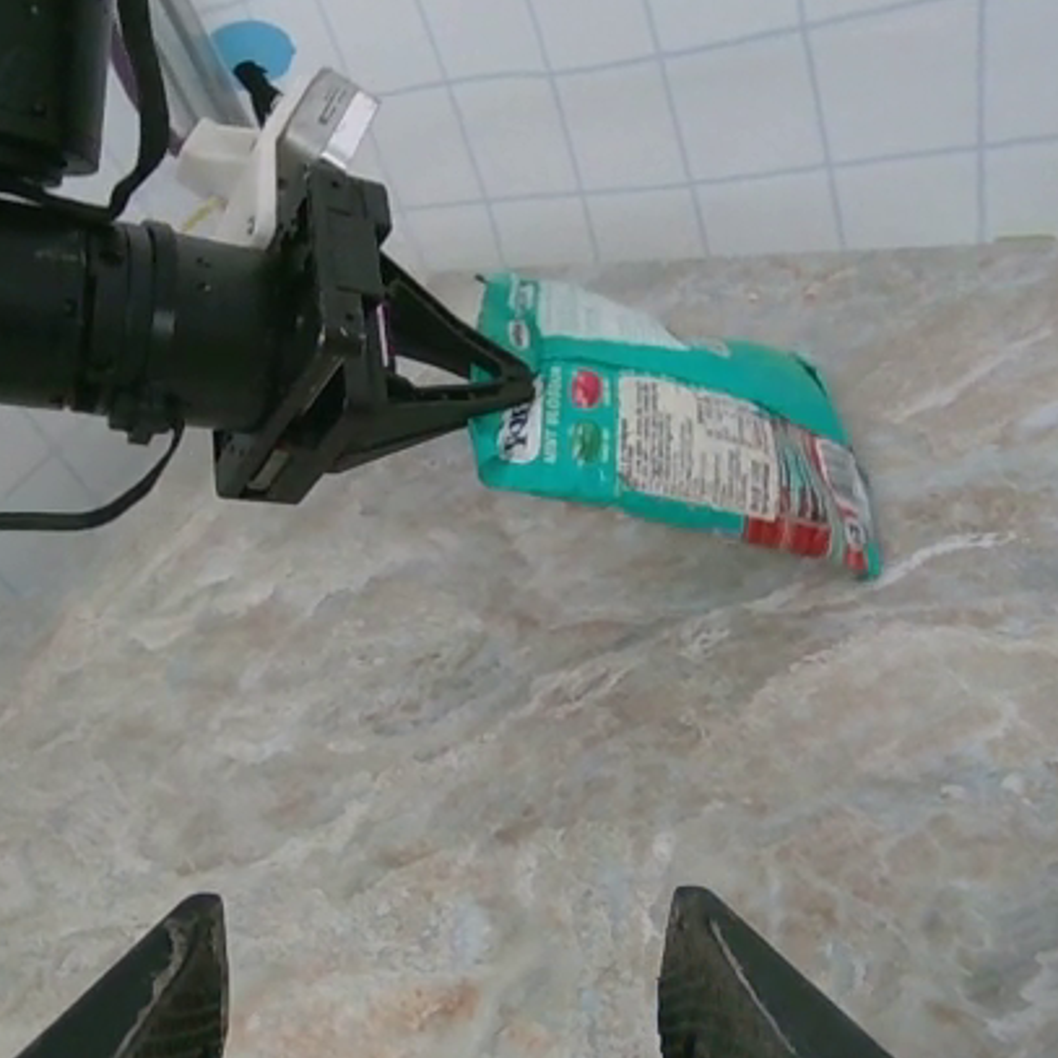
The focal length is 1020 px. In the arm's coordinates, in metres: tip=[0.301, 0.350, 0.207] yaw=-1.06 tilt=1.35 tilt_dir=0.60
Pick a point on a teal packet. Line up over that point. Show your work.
Teal packet: at (718, 438)
Spot straight below the gripper: below the picture
Offset right in the picture ≈ 0.049 m
Offset up in the picture ≈ 0.258 m
Picture right, in the arm's axes = (cos(yaw), sin(yaw)) = (cos(-1.06), sin(-1.06)) = (0.489, -0.872)
Picture up, in the arm's axes = (-sin(yaw), cos(yaw)) = (0.872, 0.489)
Move = offset right × picture right + offset up × picture up = 0.049 × (0.489, -0.872) + 0.258 × (0.872, 0.489) = (0.249, 0.083) m
Target = tip + move = (0.301, 0.350) + (0.249, 0.083) = (0.550, 0.433) m
Length of the move = √(0.249² + 0.083²) = 0.262 m
Lined up already (within 0.02 m)? 0.262 ≥ 0.02, so no
